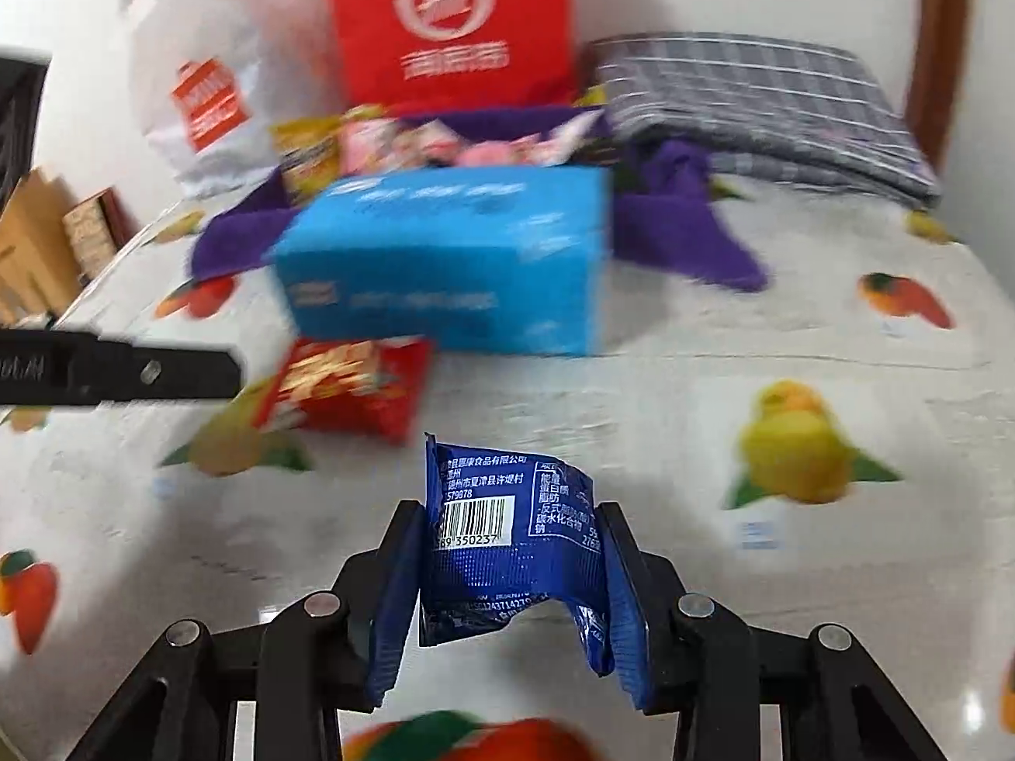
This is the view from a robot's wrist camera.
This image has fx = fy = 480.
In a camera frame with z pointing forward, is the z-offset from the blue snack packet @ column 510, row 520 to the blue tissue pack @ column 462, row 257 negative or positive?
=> positive
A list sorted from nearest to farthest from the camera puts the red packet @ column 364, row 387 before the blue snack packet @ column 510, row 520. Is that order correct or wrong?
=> wrong
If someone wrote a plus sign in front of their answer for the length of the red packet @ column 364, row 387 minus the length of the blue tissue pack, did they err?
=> yes
